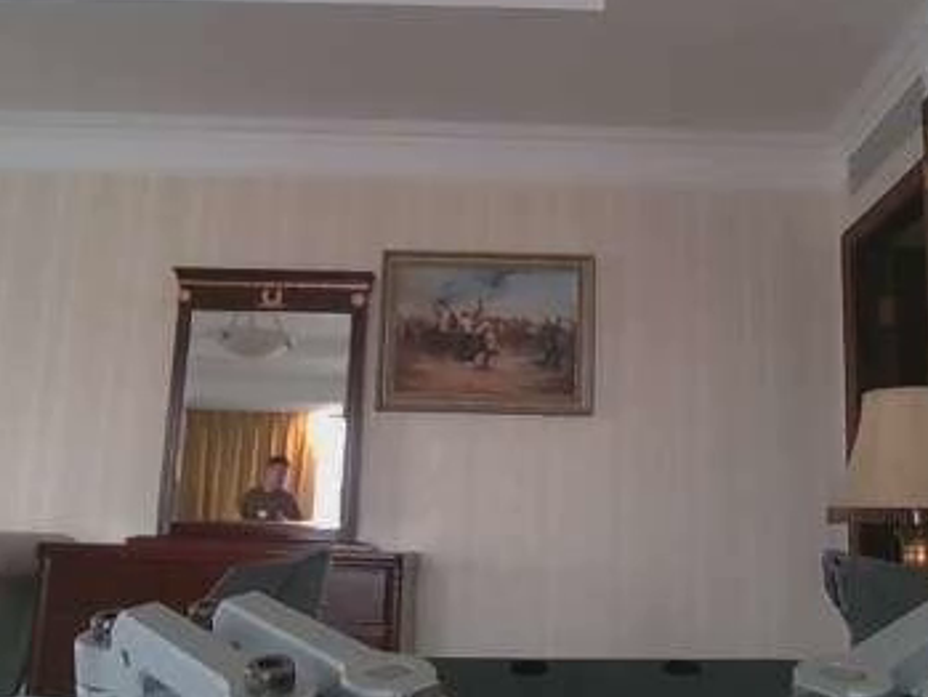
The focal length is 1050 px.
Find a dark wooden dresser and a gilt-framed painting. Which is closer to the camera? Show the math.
Dark wooden dresser: at (83, 575), depth ≈ 325.7 cm
Gilt-framed painting: at (485, 333), depth ≈ 388.4 cm
Compare the depths: 325.7 < 388.4
Answer: dark wooden dresser
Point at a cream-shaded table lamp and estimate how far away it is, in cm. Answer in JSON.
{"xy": [918, 466], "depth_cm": 243.4}
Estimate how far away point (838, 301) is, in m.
3.931
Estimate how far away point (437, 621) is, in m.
3.687
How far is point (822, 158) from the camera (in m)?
4.007
